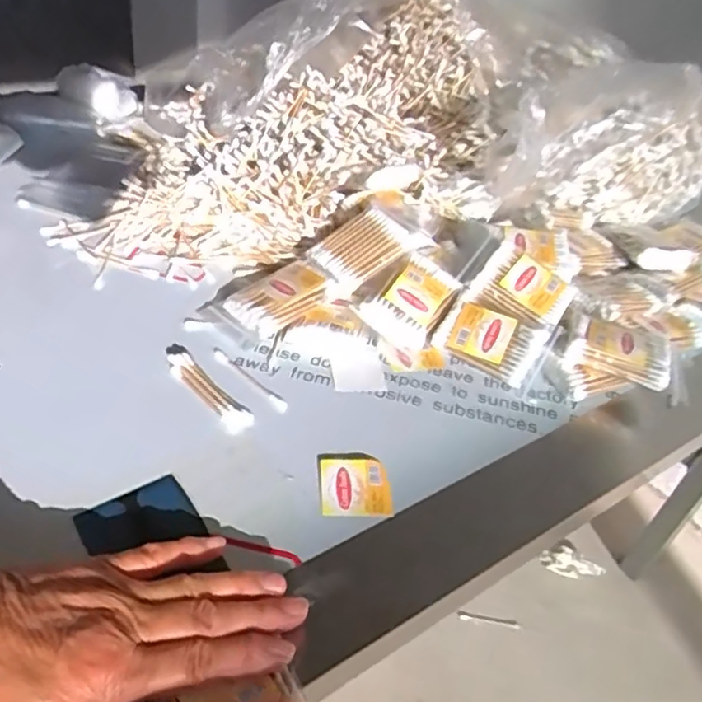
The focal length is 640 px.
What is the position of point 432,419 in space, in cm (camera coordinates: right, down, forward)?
(5.8, 4.8, 45.2)

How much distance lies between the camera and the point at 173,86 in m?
0.800

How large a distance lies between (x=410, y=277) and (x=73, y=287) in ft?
0.888

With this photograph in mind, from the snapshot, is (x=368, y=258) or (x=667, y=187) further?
(x=667, y=187)

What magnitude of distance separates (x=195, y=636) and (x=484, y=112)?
0.606 metres

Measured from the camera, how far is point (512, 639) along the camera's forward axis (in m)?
0.814

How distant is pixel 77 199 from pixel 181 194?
0.104 m

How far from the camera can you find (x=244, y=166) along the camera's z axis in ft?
1.893

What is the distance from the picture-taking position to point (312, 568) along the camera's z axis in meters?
0.354

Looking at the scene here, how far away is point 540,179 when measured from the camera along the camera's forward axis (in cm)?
64.9

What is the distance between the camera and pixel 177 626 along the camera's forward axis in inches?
11.59

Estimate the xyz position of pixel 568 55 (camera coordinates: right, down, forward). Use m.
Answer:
(0.253, -0.342, 0.743)

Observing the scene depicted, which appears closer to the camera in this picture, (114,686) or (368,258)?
(114,686)

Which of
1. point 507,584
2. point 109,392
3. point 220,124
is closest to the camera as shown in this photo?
point 109,392

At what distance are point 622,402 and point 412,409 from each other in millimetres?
176

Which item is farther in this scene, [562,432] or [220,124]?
[220,124]

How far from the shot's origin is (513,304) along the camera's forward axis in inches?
19.98

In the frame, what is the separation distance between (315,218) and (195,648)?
0.386m

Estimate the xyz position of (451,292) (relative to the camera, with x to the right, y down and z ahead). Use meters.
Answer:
(0.082, -0.047, 0.518)

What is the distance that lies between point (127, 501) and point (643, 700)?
72.4 cm

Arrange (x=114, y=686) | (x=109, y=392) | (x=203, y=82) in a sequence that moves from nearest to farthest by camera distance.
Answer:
(x=114, y=686)
(x=109, y=392)
(x=203, y=82)

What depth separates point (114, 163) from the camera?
657 mm

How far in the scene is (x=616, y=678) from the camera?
31.44 inches
